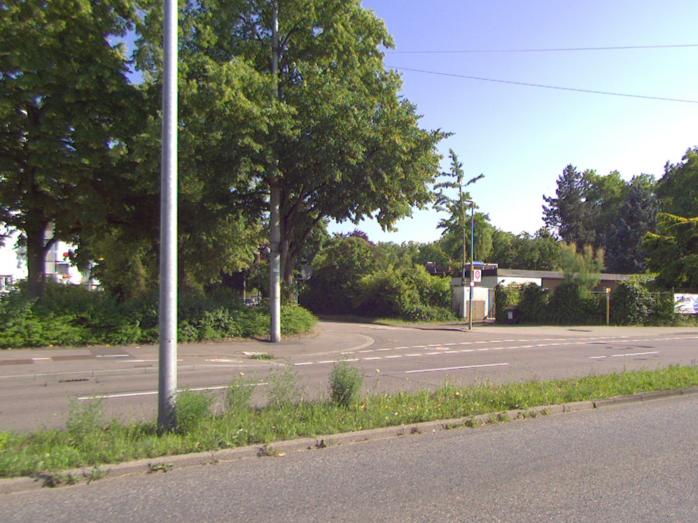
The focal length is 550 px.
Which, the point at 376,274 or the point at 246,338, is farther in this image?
the point at 376,274

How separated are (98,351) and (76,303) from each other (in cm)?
283

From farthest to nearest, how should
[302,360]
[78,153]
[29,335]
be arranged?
[78,153] → [29,335] → [302,360]

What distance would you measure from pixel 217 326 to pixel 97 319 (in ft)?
11.5

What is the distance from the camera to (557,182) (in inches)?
2820

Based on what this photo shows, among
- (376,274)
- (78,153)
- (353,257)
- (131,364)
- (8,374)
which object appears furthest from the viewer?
(353,257)

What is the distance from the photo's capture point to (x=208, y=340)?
17.2 metres

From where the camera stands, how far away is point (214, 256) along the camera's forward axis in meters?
31.7

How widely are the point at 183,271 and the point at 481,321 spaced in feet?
56.4

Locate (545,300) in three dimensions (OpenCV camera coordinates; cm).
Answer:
(1115, 211, 3068)

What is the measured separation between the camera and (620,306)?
1136 inches

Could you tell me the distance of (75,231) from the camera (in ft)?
72.8

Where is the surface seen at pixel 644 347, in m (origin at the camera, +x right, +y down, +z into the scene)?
(8.50, 2.39, 15.43)

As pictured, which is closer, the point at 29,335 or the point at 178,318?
the point at 29,335

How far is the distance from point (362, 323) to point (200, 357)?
56.4ft

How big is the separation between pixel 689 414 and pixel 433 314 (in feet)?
94.3

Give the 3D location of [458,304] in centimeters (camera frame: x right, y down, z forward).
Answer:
(732, 279, 3632)

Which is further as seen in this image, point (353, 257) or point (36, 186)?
point (353, 257)

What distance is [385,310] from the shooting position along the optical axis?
37661 millimetres

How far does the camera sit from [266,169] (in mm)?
15784

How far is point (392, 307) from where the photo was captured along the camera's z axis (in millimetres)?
37069

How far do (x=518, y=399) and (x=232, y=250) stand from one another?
84.9 ft

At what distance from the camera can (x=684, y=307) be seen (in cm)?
2934
